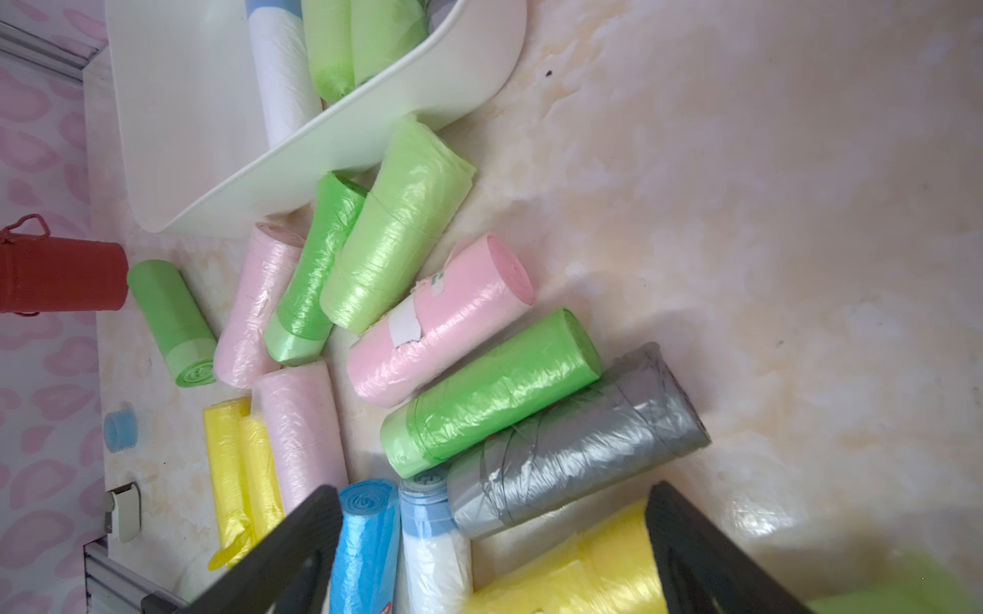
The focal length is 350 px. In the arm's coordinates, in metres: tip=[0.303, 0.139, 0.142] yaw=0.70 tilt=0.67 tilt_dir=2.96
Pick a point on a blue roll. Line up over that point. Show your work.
Blue roll: pixel (368, 538)
Going straight down, the gripper lands at: (569, 418)
Error right in the picture ~ -0.145 m
Error up in the picture ~ -0.099 m
Picture right, in the arm's axes = (cos(yaw), sin(yaw)) = (cos(0.70), sin(0.70)) = (0.765, 0.644)
Picture up, in the arm's axes = (-sin(yaw), cos(yaw)) = (-0.644, 0.765)
Move = error right * picture right + error up * picture up = -0.145 * (0.765, 0.644) + (-0.099) * (-0.644, 0.765) = (-0.047, -0.169) m
Target = tip + move = (0.303, 0.139) + (-0.047, -0.169) = (0.256, -0.030) m
Length of the move = sqrt((-0.047)**2 + (-0.169)**2) = 0.175 m
Already lined up (within 0.02 m)? 0.175 >= 0.02, so no
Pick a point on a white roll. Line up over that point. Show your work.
White roll: pixel (433, 553)
Going straight down, the gripper lands at: (569, 418)
Error right in the picture ~ -0.085 m
Error up in the picture ~ -0.089 m
Picture right, in the arm's axes = (cos(yaw), sin(yaw)) = (cos(0.70), sin(0.70)) = (0.765, 0.644)
Picture up, in the arm's axes = (-sin(yaw), cos(yaw)) = (-0.644, 0.765)
Move = error right * picture right + error up * picture up = -0.085 * (0.765, 0.644) + (-0.089) * (-0.644, 0.765) = (-0.008, -0.123) m
Target = tip + move = (0.303, 0.139) + (-0.008, -0.123) = (0.295, 0.016) m
Length of the move = sqrt((-0.008)**2 + (-0.123)**2) = 0.123 m
Already lined up (within 0.02 m)? 0.123 >= 0.02, so no
